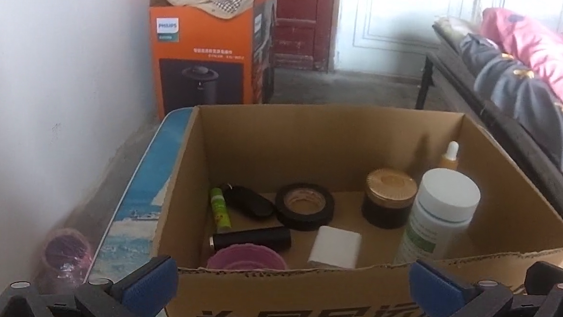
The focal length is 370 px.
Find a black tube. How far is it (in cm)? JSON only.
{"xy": [251, 238], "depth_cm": 32.9}
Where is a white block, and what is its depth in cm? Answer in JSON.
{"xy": [336, 246], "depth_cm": 32.1}
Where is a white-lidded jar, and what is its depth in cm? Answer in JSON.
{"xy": [437, 214], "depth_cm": 26.1}
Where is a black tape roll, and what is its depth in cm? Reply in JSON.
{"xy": [304, 205], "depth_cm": 38.6}
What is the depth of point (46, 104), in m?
0.80
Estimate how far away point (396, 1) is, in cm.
179.7
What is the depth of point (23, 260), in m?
0.74
